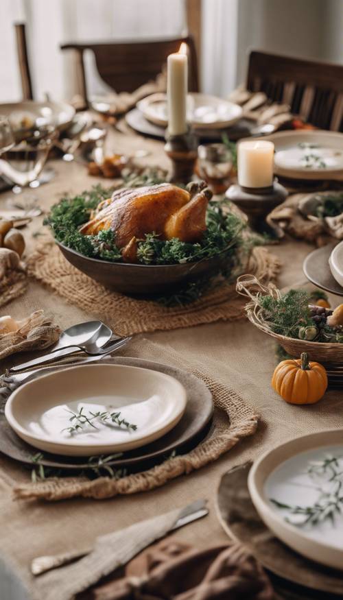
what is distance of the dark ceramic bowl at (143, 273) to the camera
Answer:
64.0 in
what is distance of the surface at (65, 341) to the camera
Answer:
61.3 in
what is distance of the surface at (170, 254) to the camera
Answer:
64.0 in
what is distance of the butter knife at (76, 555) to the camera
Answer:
47.2 in
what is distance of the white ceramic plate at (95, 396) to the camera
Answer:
55.1 in
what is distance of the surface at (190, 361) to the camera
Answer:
60.5 in
